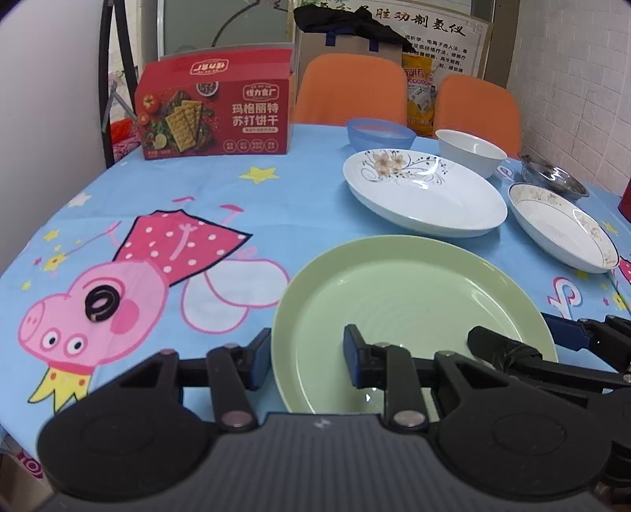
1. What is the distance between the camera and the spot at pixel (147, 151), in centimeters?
That's 36.6 cm.
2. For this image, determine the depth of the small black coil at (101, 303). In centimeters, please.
Maybe 17.0 cm.
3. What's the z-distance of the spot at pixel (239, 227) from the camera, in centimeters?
The depth is 25.2 cm.
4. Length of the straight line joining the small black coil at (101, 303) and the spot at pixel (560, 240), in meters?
Best guess: 0.482 m.
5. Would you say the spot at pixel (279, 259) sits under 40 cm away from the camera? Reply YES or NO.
YES
